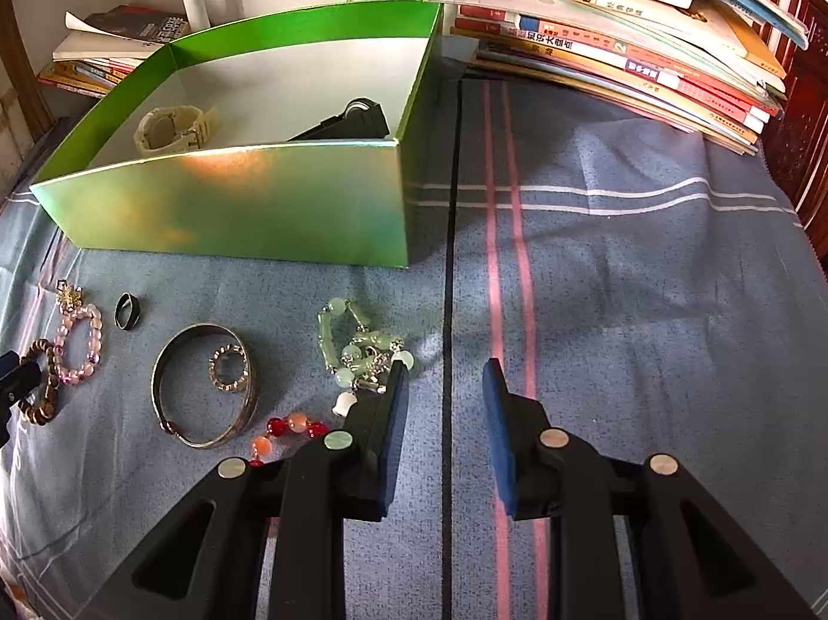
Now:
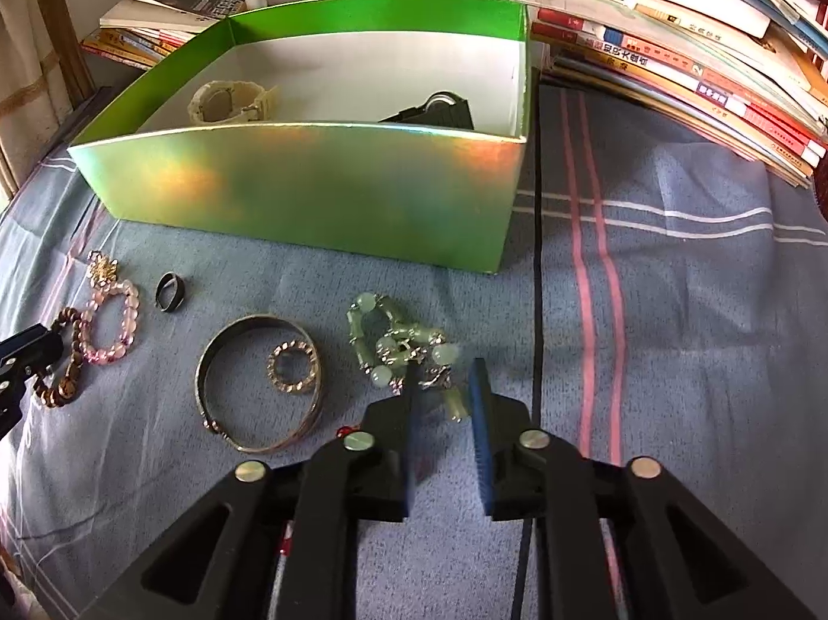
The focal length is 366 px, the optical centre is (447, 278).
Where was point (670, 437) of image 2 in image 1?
[593, 416]
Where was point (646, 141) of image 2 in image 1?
[568, 123]
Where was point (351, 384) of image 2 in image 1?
[281, 380]
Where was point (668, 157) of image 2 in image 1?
[590, 137]
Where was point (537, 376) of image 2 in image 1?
[448, 363]
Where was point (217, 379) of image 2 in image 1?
[169, 385]
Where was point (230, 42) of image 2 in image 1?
[172, 67]
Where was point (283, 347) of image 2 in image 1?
[220, 351]
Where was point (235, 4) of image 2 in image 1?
[179, 26]
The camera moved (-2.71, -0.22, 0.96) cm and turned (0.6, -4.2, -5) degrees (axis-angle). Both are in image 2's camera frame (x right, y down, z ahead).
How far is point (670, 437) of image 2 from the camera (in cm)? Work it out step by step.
Match in image 1: (593, 416)
Lens distortion: too large to triangulate
Estimated depth ≈ 11.9 cm
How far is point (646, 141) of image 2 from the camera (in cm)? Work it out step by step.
Match in image 1: (568, 123)
Lens distortion: too large to triangulate
Estimated depth ≈ 21.5 cm
